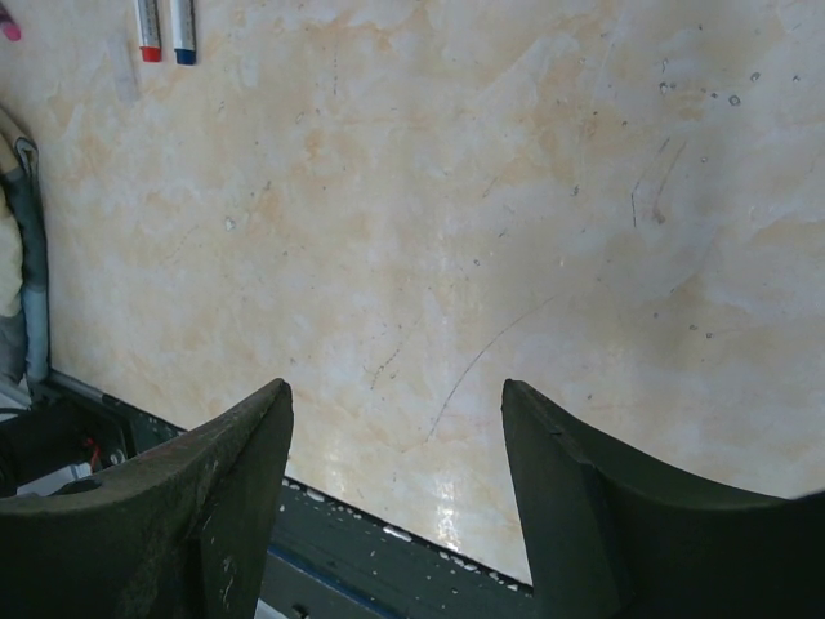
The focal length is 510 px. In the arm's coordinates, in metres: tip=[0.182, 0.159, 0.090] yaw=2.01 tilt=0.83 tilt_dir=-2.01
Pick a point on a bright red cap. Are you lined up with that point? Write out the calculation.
Bright red cap: pixel (150, 52)
Spot straight below the gripper: (511, 320)
Offset right in the image ≈ -0.227 m
Offset up in the image ≈ 0.126 m
Image right, in the arm's axes = (cos(yaw), sin(yaw)) = (cos(2.01), sin(2.01)) = (-0.425, 0.905)
Image up, in the arm's axes = (-sin(yaw), cos(yaw)) = (-0.905, -0.425)
Move = offset right × image right + offset up × image up = -0.227 × (-0.425, 0.905) + 0.126 × (-0.905, -0.425) = (-0.018, -0.259) m
New position = tip + move = (0.182, 0.159) + (-0.018, -0.259) = (0.164, -0.100) m
Length of the move = √((-0.018)² + (-0.259)²) = 0.260 m
Lined up (within 0.02 m)? 0.260 ≥ 0.02, so no
